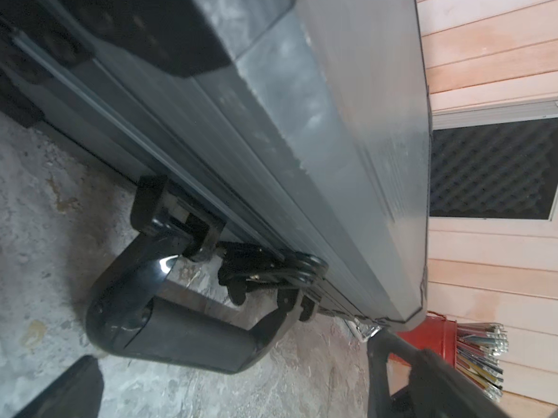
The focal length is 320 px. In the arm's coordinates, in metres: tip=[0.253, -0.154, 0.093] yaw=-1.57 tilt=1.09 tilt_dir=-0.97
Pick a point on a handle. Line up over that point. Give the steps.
Handle: pixel (174, 337)
Where the gripper would land: (139, 329)
Offset right in the image ≈ 0.020 m
Offset up in the image ≈ -0.010 m
Image right, in the arm's axes = (cos(yaw), sin(yaw)) = (cos(-1.57), sin(-1.57)) = (0.001, -1.000)
Image up, in the arm's axes = (-sin(yaw), cos(yaw)) = (1.000, 0.001)
Move = offset right · image right + offset up · image up = 0.020 · (0.001, -1.000) + (-0.010) · (1.000, 0.001) = (-0.010, -0.020) m
Target = tip + move = (0.253, -0.154) + (-0.010, -0.020) = (0.243, -0.174) m
Length of the move = √((-0.010)² + (-0.020)²) = 0.022 m
Lined up before the move (within 0.02 m)? 0.022 ≥ 0.02, so no
